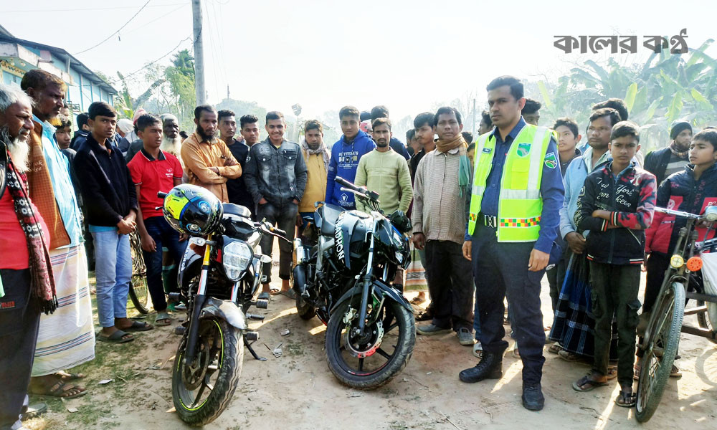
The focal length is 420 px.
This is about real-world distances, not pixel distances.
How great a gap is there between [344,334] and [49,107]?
104 inches

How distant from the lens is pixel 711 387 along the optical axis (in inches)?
123

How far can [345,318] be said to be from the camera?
3059 millimetres

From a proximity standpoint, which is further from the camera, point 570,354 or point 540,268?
point 570,354

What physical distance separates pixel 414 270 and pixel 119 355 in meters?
3.00

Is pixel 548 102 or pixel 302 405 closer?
pixel 302 405

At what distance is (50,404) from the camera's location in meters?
2.76

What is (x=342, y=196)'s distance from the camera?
479cm

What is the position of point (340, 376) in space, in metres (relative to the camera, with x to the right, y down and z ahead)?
(-0.13, 1.16, 3.00)

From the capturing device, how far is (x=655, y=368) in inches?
103

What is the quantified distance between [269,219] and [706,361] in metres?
4.37

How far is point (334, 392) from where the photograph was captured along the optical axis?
116 inches

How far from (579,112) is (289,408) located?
2773 cm

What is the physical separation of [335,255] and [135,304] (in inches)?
95.8

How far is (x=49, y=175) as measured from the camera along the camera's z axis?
2.76m

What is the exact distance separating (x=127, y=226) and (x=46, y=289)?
1.31 meters

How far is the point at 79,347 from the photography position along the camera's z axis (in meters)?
3.00

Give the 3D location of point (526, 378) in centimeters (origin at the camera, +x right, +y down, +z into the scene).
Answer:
(115, 112, 285)

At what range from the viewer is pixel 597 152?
11.4 ft

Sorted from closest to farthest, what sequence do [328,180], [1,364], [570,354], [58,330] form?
[1,364], [58,330], [570,354], [328,180]

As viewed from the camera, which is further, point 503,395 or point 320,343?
point 320,343

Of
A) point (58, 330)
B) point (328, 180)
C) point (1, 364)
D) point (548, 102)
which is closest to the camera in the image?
point (1, 364)

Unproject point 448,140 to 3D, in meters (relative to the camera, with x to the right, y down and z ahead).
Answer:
(0.82, -0.68, 3.80)
